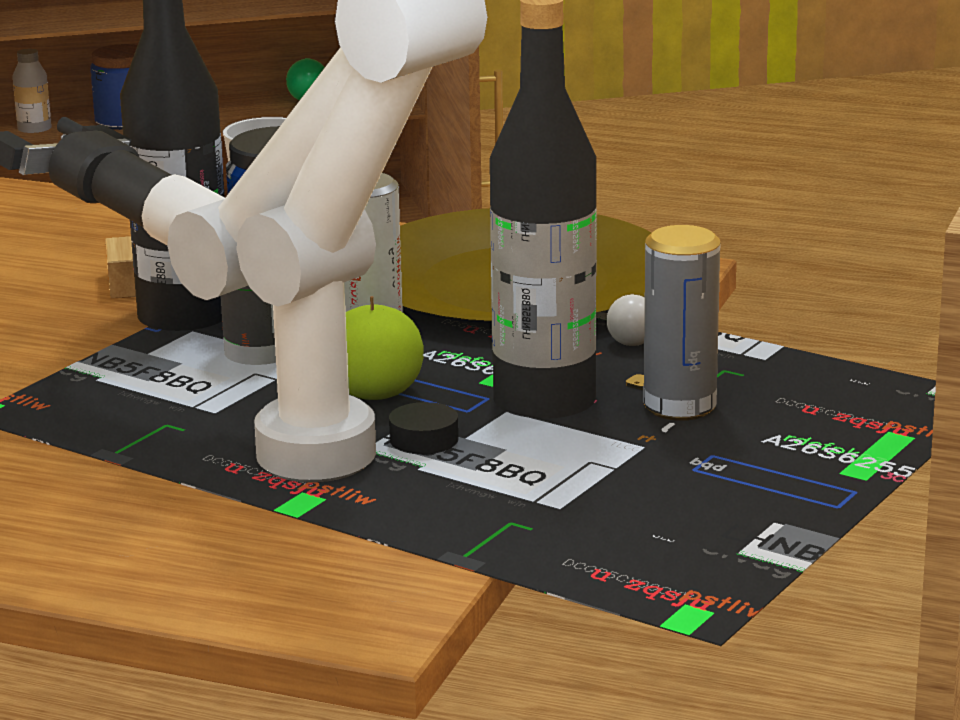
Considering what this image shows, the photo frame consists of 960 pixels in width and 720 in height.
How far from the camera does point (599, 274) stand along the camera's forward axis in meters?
1.986

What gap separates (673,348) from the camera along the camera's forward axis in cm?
169.9

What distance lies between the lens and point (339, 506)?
1.606 m

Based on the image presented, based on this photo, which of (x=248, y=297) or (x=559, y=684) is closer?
(x=248, y=297)

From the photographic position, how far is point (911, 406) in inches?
68.52

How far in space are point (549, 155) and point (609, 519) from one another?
0.861 feet

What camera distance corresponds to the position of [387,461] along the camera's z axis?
1.670 meters

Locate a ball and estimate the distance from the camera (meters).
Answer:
(627, 320), 1.830 meters

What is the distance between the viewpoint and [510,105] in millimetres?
4702

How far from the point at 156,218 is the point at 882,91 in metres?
3.265

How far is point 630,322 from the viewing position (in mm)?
1830

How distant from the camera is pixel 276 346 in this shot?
1635 mm

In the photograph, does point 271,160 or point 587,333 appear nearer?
point 271,160

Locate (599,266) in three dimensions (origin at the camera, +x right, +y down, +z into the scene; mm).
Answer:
(100, -79, 2003)

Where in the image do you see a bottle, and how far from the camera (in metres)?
[543, 236], 1.677 metres

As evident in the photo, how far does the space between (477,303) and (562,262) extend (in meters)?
0.252

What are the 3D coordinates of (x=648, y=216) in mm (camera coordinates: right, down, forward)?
(290, -247, 4104)

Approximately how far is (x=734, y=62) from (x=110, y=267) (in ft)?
9.806

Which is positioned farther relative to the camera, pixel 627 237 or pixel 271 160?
pixel 627 237
